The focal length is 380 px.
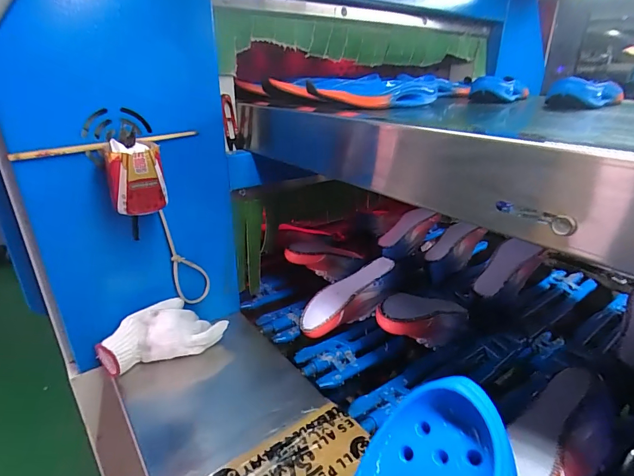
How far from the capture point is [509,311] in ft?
2.458

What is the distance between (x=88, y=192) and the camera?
1.712ft

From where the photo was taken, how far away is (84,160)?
498 millimetres

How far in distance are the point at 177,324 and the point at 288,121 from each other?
1.180 feet

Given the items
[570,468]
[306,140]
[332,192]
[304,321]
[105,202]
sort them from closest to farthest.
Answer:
[570,468]
[105,202]
[306,140]
[304,321]
[332,192]

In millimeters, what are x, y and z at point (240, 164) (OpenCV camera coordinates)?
(-130, -125, 642)

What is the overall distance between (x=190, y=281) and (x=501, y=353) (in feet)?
1.877

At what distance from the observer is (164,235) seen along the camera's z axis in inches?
22.97

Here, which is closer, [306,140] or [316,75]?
[306,140]

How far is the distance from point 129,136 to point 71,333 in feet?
1.052

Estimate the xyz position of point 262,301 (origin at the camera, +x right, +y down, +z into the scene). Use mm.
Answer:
(-123, 142, 843)

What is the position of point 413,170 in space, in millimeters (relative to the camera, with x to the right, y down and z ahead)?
(274, -191, 1066)

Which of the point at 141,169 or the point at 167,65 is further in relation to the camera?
the point at 167,65

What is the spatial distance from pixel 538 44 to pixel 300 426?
1165mm

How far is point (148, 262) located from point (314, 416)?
34.9 cm

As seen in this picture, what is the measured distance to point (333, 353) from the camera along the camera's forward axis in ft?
2.174

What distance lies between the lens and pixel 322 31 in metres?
0.711

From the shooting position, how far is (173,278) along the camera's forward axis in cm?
63.2

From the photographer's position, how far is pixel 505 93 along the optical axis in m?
0.746

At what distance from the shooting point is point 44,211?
1.689 ft

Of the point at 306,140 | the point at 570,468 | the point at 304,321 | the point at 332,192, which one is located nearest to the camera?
the point at 570,468

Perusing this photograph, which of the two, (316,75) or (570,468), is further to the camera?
(316,75)

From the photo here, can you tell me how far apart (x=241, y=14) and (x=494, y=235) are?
878mm
